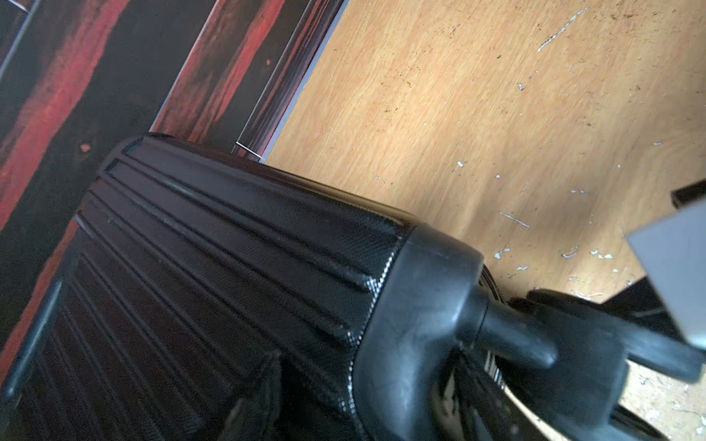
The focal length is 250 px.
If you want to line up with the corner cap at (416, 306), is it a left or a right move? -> right
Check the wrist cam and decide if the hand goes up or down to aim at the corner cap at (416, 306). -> up
